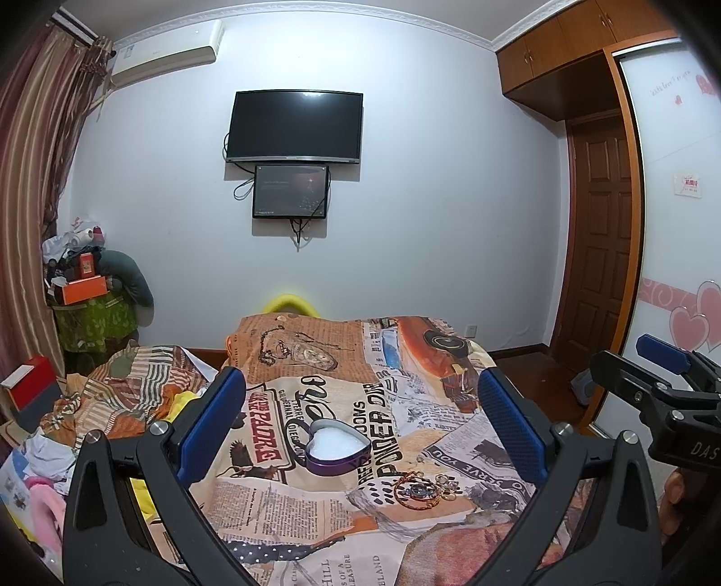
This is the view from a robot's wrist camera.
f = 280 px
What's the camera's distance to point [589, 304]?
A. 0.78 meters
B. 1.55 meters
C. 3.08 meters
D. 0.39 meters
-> B. 1.55 meters
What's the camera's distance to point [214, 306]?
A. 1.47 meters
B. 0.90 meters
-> A. 1.47 meters
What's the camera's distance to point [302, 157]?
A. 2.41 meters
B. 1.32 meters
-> B. 1.32 meters
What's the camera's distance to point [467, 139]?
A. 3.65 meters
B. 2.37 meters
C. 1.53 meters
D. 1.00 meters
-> C. 1.53 meters
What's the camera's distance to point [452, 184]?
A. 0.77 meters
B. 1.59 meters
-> B. 1.59 meters
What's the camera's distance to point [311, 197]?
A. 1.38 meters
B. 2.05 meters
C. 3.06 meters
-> A. 1.38 meters
